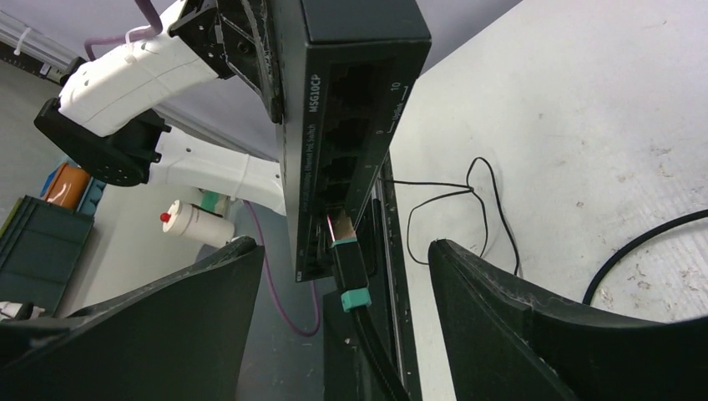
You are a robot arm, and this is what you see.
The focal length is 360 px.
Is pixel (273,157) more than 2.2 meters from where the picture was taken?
no
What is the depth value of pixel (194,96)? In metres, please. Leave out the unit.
0.732
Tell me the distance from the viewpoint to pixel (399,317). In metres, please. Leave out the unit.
0.506
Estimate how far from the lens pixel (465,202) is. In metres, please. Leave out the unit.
0.503
